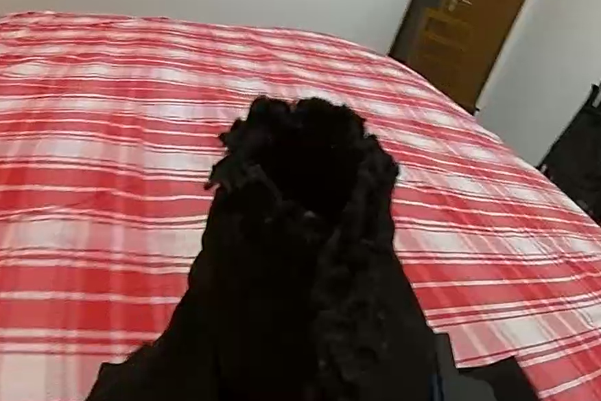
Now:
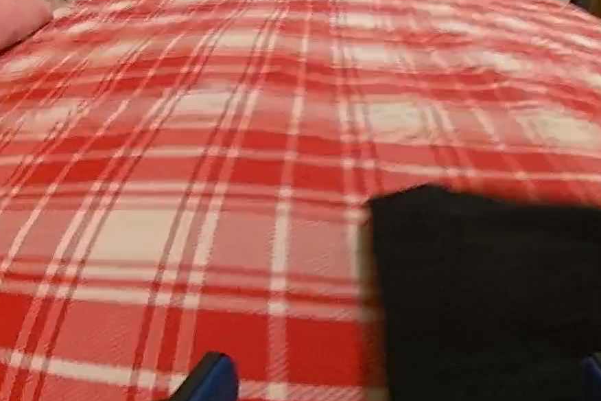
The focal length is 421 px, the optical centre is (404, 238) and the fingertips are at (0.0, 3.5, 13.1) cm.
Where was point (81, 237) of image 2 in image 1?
out of view
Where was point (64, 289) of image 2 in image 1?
out of view
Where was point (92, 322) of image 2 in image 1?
out of view
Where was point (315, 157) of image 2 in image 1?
[140, 296]
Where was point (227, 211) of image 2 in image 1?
[81, 356]
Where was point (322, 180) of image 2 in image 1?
[146, 320]
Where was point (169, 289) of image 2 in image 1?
out of view
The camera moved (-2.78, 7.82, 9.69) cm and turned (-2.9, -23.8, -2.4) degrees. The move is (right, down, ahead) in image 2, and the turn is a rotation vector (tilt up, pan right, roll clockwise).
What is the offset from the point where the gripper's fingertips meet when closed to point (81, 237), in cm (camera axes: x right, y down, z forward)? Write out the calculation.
Match in image 1: out of view, so can't triangulate
Estimated depth ≈ 17.8 cm
Right of the camera ≈ -17.4 cm
Down from the camera ≈ 0.0 cm
From the fingertips = (right, down, depth) - fingertips = (-17.4, 0.0, 17.8) - (0.0, 3.5, 13.1) = (-17.4, -3.5, 4.7) cm
Between the fingers? no
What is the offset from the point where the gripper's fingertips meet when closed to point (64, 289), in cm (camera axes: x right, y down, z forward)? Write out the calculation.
Match in image 1: out of view, so can't triangulate
Estimated depth ≈ 15.3 cm
Right of the camera ≈ -16.4 cm
Down from the camera ≈ 2.5 cm
From the fingertips = (right, down, depth) - fingertips = (-16.4, 2.5, 15.3) - (0.0, 3.5, 13.1) = (-16.4, -1.0, 2.2) cm
Between the fingers? no
